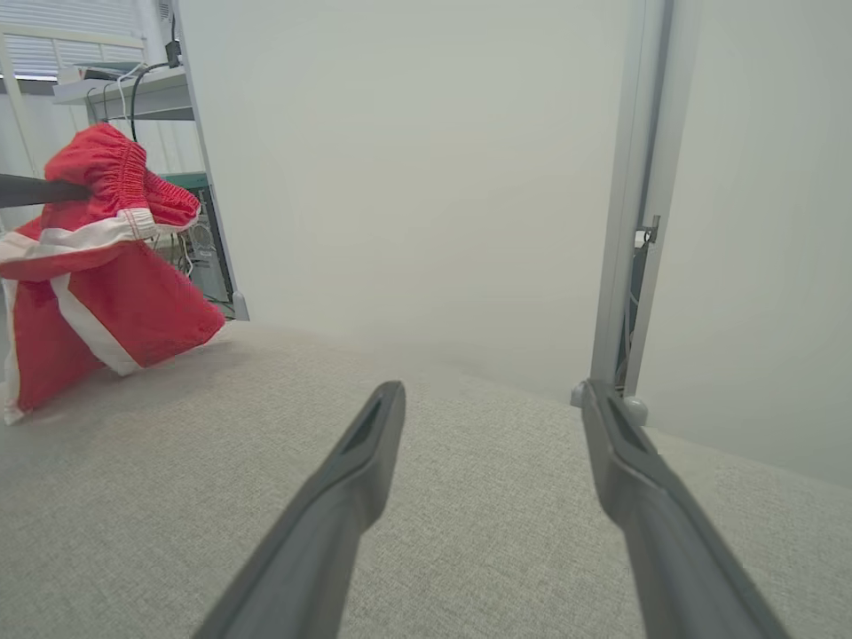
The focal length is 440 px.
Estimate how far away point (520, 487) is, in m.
0.272
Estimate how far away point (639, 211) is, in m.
0.545
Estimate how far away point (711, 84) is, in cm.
45.9
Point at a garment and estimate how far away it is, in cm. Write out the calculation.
Pixel: (97, 294)
Opposite edges: (66, 145), (115, 373)
Span in the image = sqrt((115 - 66)**2 + (373 - 145)**2) = 233 px
True span ~ 19.2 cm
Depth = focal length * true span / span in the image = 440 * 19.2 / 233 = 36.3 cm
